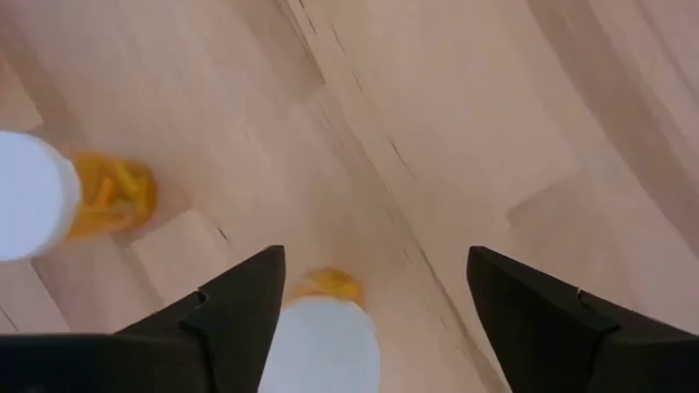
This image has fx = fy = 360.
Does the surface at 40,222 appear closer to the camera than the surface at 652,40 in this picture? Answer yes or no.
yes
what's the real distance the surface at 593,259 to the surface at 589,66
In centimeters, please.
10.8
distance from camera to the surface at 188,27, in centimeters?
19.6
